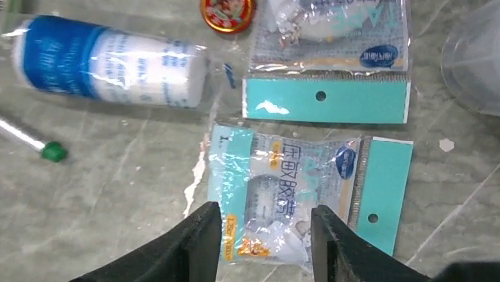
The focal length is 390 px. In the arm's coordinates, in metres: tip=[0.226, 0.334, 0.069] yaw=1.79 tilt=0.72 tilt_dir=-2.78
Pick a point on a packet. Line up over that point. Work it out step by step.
Packet: at (267, 178)
Where the gripper would land: (285, 184)
Error right in the picture ≈ -0.009 m
Error up in the picture ≈ 0.002 m
Picture right, in the arm's axes = (cos(yaw), sin(yaw)) = (cos(1.79), sin(1.79)) = (-0.217, 0.976)
Picture up, in the arm's axes = (-sin(yaw), cos(yaw)) = (-0.976, -0.217)
Move = error right × picture right + error up × picture up = -0.009 × (-0.217, 0.976) + 0.002 × (-0.976, -0.217) = (0.000, -0.009) m
Target = tip + move = (0.226, 0.334) + (0.000, -0.009) = (0.226, 0.325) m
Length of the move = √(0.000² + (-0.009)²) = 0.009 m
Lined up before moving (within 0.02 m)? 0.009 < 0.02, so yes
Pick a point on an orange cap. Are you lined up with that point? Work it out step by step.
Orange cap: at (228, 3)
Where the gripper would land: (285, 184)
Error right in the picture ≈ -0.028 m
Error up in the picture ≈ 0.085 m
Picture right, in the arm's axes = (cos(yaw), sin(yaw)) = (cos(1.79), sin(1.79)) = (-0.217, 0.976)
Picture up, in the arm's axes = (-sin(yaw), cos(yaw)) = (-0.976, -0.217)
Move = error right × picture right + error up × picture up = -0.028 × (-0.217, 0.976) + 0.085 × (-0.976, -0.217) = (-0.077, -0.046) m
Target = tip + move = (0.226, 0.334) + (-0.077, -0.046) = (0.149, 0.288) m
Length of the move = √((-0.077)² + (-0.046)²) = 0.090 m
Lined up (within 0.02 m)? 0.090 ≥ 0.02, so no
